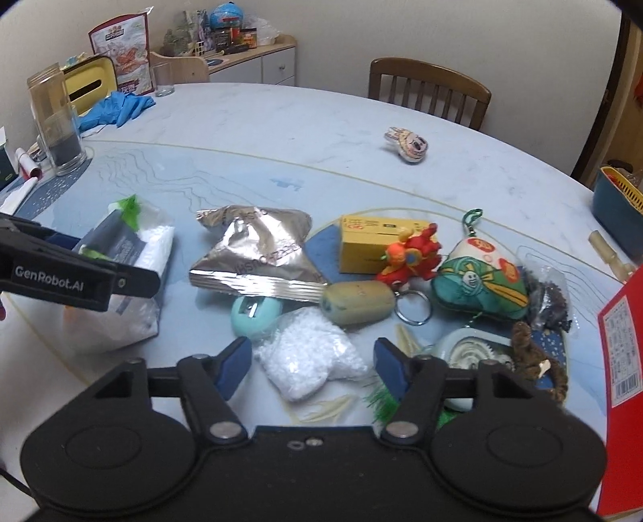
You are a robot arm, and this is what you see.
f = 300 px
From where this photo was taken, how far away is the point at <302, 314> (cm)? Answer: The camera is 18.3 centimetres from the point at <302, 314>.
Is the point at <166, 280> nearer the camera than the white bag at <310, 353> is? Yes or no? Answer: No.
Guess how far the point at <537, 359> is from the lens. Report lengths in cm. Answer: 15.5 centimetres from the camera.
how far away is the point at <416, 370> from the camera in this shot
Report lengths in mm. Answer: Around 93 millimetres.
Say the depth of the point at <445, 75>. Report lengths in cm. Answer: It's 83.8 centimetres away.
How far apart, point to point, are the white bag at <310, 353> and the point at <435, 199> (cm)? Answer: Close to 22.8 centimetres.
